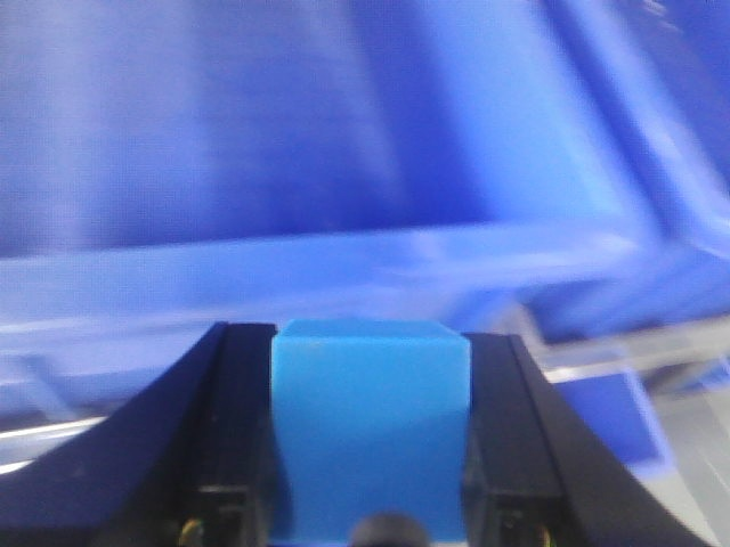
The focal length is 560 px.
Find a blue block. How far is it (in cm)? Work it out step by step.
Position in the image: (371, 398)
Endpoints: (370, 321), (370, 513)
Size in pixels = 513 - 321 = 192 px
Physical size ≈ 3.1 cm
Distance = focal length · physical size / size in pixels = 560 · 3.1 / 192 = 9.0 cm
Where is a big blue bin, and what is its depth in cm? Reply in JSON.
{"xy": [262, 160], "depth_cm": 38.3}
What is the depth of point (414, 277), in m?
0.20
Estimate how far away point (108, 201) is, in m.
0.34
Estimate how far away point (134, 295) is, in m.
0.18
